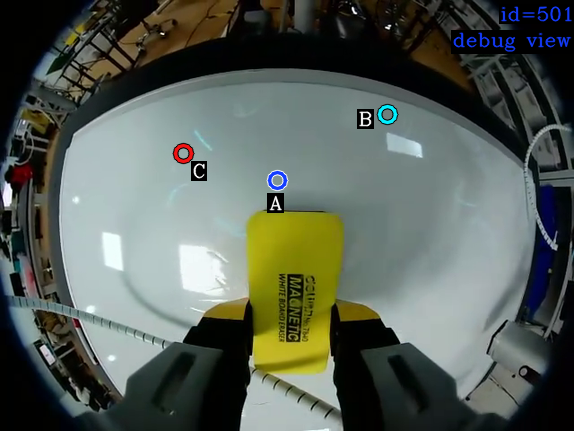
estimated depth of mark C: 4.7in
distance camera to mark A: 4.7in
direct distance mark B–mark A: 4.0in
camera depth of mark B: 4.6in
